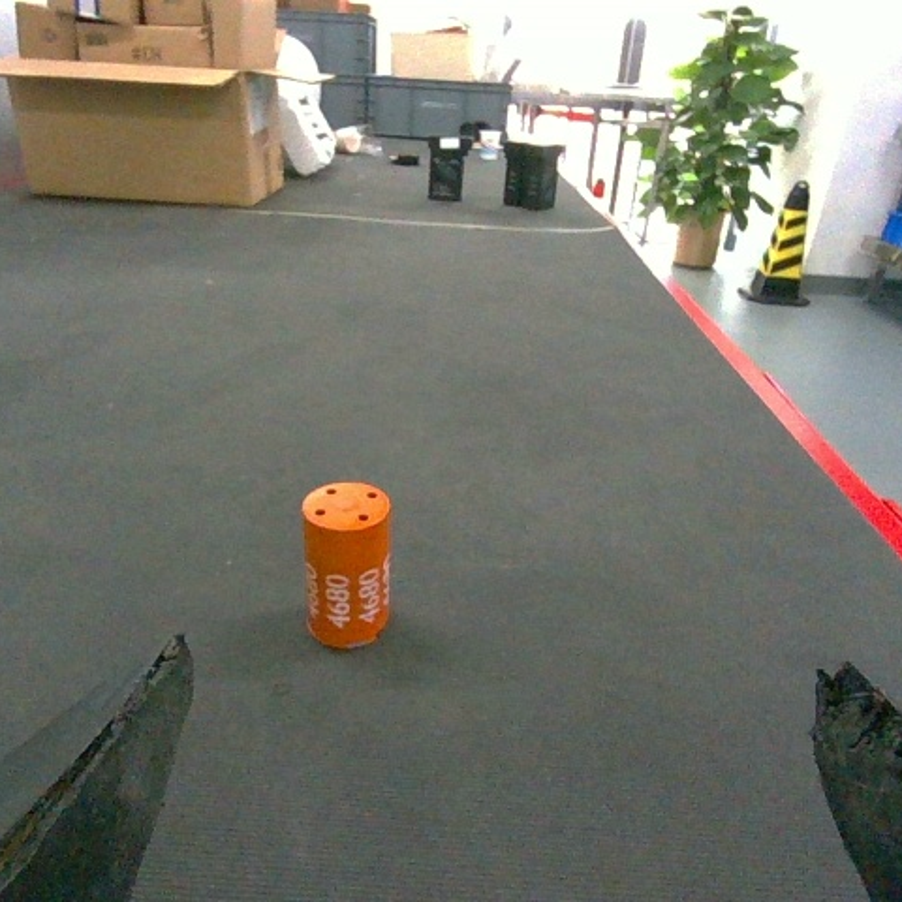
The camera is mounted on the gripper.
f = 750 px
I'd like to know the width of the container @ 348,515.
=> 4 cm.
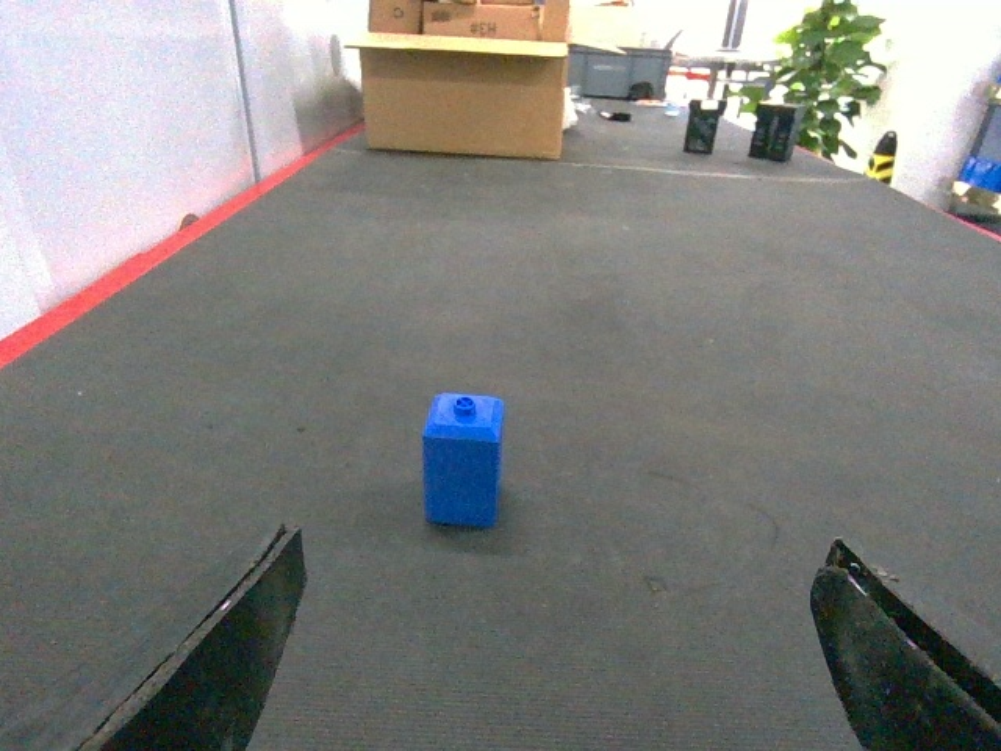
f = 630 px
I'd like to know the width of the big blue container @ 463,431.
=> 5 cm.
